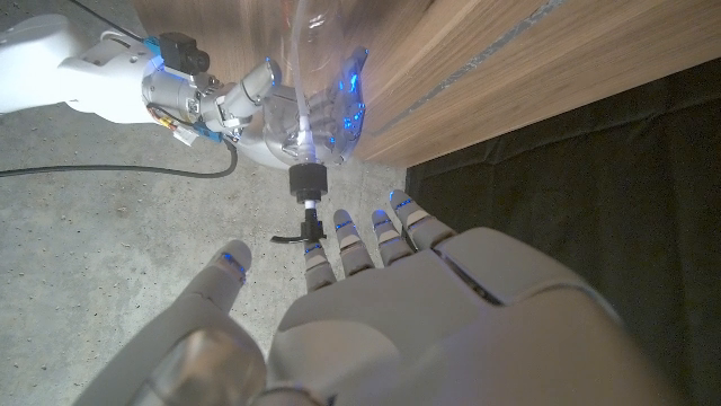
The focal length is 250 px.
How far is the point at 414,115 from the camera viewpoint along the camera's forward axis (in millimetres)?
561

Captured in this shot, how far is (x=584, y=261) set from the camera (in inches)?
17.70

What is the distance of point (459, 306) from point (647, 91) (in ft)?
1.879

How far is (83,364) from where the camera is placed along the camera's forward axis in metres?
0.699

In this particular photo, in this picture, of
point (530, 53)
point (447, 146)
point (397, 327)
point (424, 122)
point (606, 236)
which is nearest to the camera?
point (397, 327)

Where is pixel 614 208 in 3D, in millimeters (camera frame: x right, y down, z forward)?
(430, -1, 418)

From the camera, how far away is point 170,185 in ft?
2.631

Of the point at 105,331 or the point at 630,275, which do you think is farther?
the point at 105,331

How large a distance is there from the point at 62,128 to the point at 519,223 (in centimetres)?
129.4

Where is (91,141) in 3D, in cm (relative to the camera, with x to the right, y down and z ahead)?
(-81.0, -19.0, 77.7)

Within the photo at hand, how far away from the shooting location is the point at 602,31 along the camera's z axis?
31.0cm

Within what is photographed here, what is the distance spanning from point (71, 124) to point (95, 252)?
1.214 feet

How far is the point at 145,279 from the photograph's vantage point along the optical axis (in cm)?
75.6

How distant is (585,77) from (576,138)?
12.2 centimetres

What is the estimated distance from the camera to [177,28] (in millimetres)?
376

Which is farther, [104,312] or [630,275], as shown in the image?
[104,312]

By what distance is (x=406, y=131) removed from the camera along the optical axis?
2.108ft
